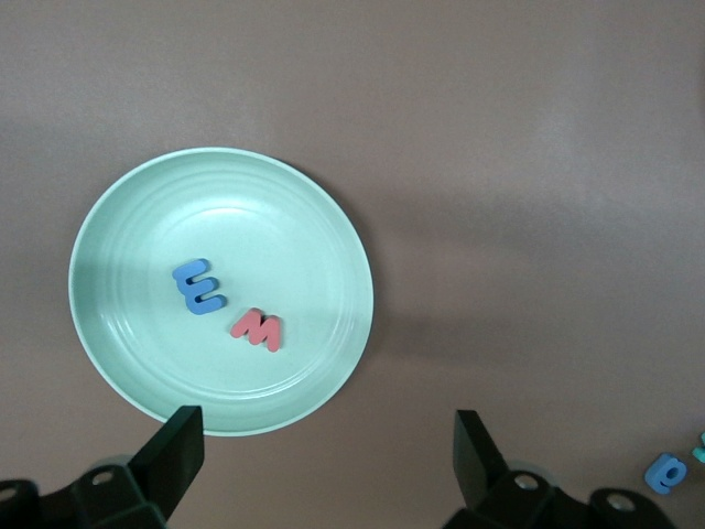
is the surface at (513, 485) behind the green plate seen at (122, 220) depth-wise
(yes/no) no
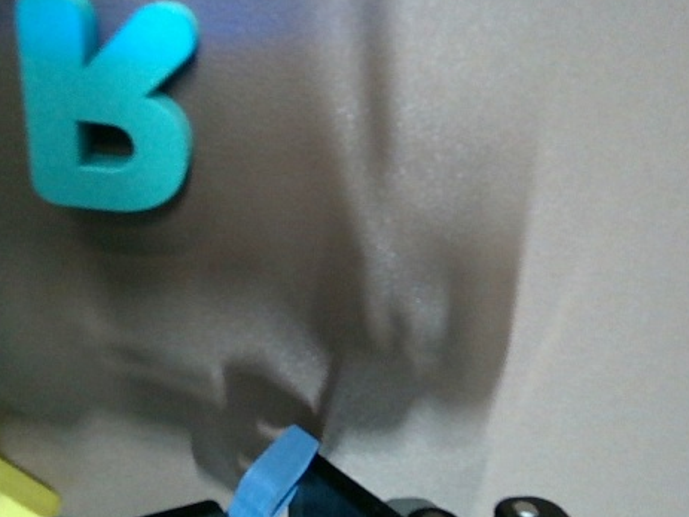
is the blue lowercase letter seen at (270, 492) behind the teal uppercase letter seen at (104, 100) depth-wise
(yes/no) yes
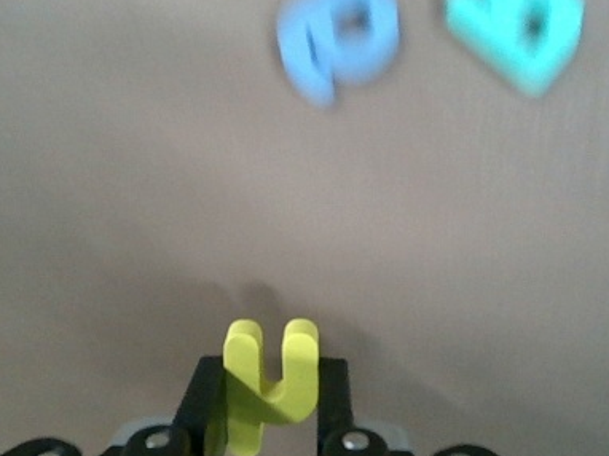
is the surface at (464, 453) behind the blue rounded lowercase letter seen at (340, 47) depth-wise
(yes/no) no
